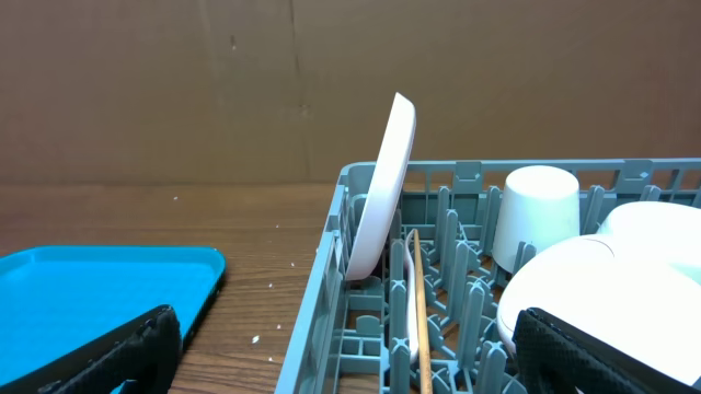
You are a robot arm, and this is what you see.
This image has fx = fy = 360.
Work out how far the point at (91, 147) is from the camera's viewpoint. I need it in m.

0.671 m

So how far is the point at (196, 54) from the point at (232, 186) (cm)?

23.0 cm

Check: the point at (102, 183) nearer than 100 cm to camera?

Yes

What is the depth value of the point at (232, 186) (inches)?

25.7 in

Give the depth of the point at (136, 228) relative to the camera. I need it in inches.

21.0 in

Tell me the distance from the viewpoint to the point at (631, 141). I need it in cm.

55.9 cm

